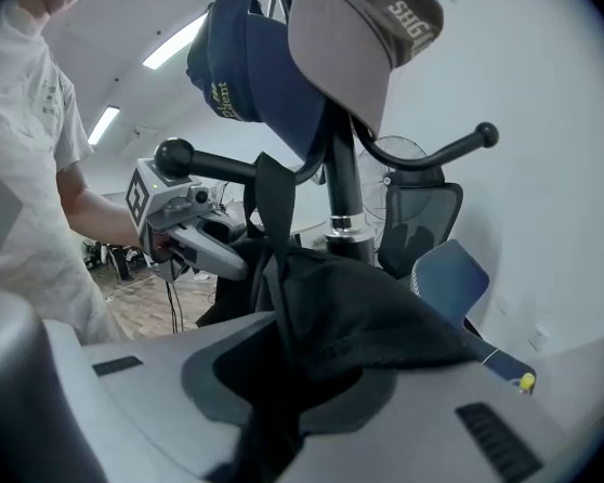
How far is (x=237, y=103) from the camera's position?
119 millimetres

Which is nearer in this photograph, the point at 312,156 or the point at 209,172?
the point at 209,172

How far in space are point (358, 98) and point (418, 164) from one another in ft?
0.23

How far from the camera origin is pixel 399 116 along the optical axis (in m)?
1.32

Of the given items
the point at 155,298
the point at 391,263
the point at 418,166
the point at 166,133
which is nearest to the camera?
the point at 418,166

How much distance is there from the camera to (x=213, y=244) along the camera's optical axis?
0.531 feet

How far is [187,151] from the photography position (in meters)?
0.07

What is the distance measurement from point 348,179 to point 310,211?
2455 millimetres

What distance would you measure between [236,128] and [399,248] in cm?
285.5

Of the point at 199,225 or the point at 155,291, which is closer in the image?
the point at 199,225

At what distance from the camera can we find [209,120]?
2.22 m

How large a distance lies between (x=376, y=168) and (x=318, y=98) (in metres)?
1.77

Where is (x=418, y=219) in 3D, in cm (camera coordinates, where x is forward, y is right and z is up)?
(85.2, 69.0, 12.5)

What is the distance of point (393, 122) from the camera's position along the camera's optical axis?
1402mm

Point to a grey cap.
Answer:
(354, 24)

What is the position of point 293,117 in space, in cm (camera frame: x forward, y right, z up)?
(10.5, -0.6, 9.4)

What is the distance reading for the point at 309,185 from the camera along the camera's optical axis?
241.1 centimetres

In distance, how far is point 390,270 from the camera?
1034 mm
